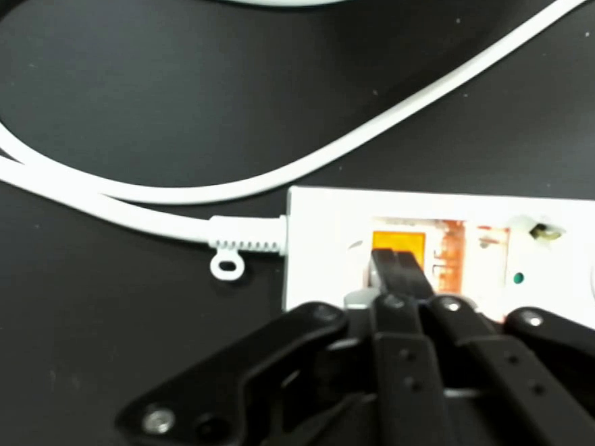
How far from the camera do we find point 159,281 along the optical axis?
20.6 cm

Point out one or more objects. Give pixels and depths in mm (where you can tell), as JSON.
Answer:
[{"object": "flat black worktop", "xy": [72, 361], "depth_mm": 207}, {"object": "rectangular orange switch", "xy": [398, 240]}]

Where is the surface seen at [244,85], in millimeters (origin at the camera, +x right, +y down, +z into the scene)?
(-22, -56, 203)

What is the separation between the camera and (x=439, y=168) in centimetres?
21.0

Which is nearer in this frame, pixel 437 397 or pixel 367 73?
pixel 437 397

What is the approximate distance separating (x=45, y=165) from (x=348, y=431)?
169mm

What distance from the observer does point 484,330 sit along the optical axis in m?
0.114

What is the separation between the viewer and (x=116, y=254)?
0.205 meters

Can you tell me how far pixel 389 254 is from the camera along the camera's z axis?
6.42 inches

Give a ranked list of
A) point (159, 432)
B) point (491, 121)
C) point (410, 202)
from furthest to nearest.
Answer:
point (491, 121), point (410, 202), point (159, 432)

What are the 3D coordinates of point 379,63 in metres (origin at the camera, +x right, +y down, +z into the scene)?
(0.034, -0.066, 0.206)

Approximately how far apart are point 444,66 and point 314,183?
0.240ft

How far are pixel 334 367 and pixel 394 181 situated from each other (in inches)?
4.21

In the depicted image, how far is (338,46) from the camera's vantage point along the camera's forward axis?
0.671 feet

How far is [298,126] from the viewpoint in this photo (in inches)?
8.09

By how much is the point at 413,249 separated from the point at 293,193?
0.051 meters

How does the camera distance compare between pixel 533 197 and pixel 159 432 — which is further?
pixel 533 197

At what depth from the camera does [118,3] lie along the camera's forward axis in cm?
19.9
